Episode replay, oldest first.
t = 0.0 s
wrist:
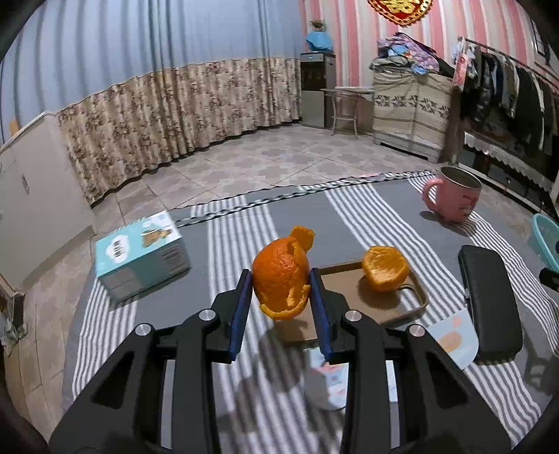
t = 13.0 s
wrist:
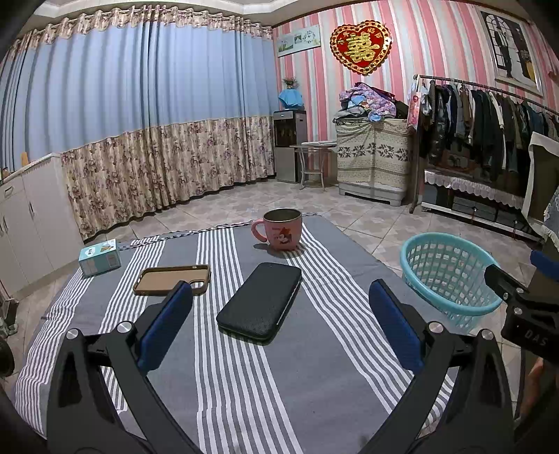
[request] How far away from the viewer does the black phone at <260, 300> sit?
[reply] Approximately 29 centimetres
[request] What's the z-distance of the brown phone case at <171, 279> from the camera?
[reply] Approximately 35 centimetres
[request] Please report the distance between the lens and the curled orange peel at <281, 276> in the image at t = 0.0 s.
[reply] Approximately 11 centimetres
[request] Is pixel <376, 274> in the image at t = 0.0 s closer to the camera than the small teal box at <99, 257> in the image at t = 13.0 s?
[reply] Yes
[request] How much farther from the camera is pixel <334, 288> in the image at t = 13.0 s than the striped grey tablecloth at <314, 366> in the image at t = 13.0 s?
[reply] Approximately 12 centimetres
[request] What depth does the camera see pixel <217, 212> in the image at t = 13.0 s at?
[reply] Approximately 205 centimetres
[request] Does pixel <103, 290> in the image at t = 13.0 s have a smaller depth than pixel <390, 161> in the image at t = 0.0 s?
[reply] Yes
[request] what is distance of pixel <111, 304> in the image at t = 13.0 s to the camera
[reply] Approximately 28 centimetres
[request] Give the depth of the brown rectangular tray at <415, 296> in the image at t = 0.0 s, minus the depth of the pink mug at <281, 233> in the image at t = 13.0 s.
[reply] -24 centimetres
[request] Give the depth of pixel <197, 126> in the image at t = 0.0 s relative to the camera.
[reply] Approximately 195 centimetres
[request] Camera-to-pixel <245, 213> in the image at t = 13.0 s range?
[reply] Approximately 199 centimetres
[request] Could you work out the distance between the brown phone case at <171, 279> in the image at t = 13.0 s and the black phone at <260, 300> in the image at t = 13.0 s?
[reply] Approximately 18 centimetres
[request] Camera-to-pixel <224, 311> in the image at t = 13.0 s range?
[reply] Approximately 27 centimetres
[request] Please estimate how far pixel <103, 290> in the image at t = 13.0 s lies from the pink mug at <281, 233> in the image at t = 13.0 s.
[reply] Approximately 39 centimetres
